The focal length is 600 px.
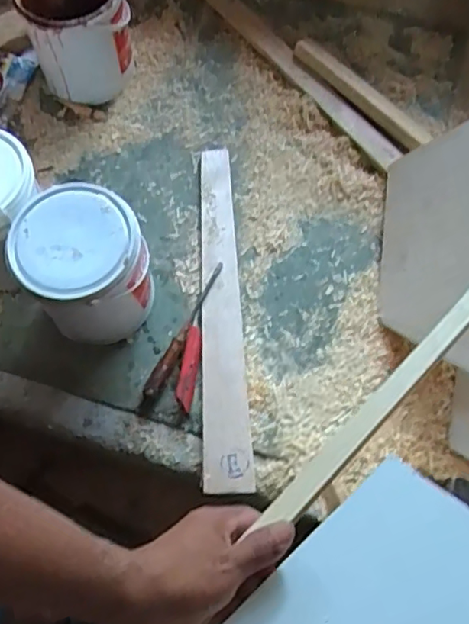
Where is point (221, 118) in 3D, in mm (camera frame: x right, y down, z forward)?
(-24, -362, 1124)

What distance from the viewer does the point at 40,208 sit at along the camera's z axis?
0.836 meters

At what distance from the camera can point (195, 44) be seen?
3.853ft

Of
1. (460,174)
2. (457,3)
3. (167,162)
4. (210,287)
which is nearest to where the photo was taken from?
(460,174)

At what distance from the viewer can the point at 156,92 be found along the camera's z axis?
44.97 inches

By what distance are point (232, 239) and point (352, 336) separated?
0.848 feet

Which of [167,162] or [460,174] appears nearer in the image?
[460,174]

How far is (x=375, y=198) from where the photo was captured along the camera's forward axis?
1.052 m

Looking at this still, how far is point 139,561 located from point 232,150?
848 mm

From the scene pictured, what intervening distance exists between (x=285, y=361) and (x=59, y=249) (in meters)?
0.386

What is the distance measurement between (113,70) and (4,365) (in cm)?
56.8

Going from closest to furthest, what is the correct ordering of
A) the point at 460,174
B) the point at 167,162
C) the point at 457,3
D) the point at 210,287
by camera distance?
1. the point at 460,174
2. the point at 210,287
3. the point at 167,162
4. the point at 457,3

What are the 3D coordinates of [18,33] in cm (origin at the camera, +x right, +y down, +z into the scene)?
(-42.4, -54.9, 117.4)

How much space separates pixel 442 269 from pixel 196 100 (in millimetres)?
563

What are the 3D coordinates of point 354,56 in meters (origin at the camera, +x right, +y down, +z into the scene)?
(0.228, -0.485, 1.145)

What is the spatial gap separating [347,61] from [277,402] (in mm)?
672

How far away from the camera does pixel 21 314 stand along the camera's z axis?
3.278 ft

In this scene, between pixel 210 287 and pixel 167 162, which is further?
pixel 167 162

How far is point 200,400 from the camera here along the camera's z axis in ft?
3.070

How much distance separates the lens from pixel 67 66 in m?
1.060

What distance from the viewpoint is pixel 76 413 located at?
93.4 centimetres

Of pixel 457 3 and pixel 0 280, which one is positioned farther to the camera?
pixel 457 3

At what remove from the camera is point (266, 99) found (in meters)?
1.115
